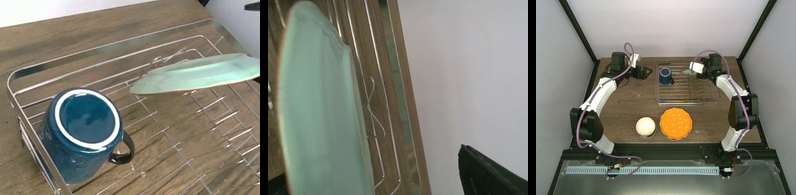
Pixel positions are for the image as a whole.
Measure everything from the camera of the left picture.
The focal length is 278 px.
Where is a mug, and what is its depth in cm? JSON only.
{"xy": [85, 132], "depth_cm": 27.8}
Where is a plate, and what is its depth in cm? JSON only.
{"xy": [202, 74], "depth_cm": 33.4}
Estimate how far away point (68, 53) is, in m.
0.483
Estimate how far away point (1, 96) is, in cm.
39.4
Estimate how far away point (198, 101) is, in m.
0.537
